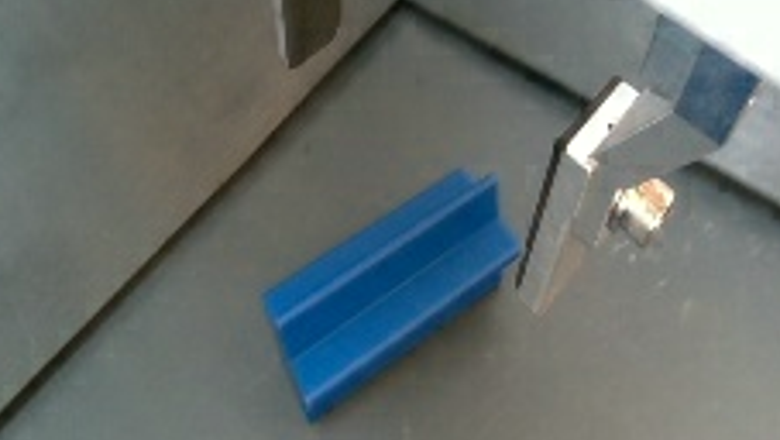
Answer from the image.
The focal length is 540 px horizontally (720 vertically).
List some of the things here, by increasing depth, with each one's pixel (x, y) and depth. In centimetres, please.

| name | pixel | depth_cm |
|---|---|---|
| blue plastic block | [706, 91] | 9.0 |
| blue plastic block | [369, 300] | 21.2 |

